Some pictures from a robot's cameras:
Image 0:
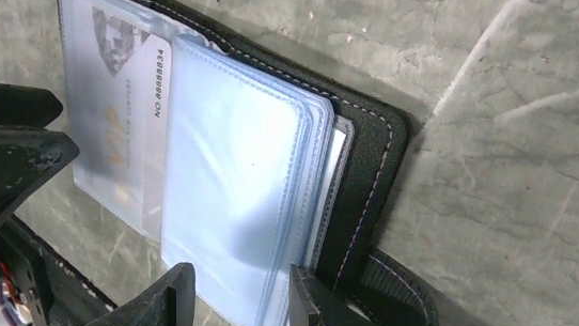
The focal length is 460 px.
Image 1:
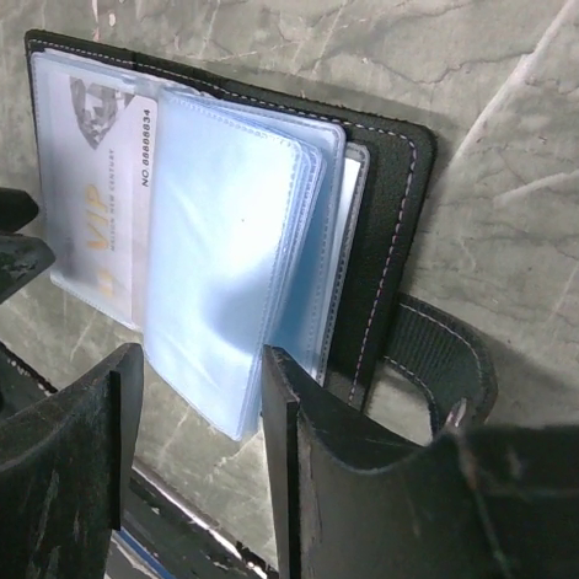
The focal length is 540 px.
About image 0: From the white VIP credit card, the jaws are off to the right as seen in the photo.
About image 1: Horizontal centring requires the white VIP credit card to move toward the right.
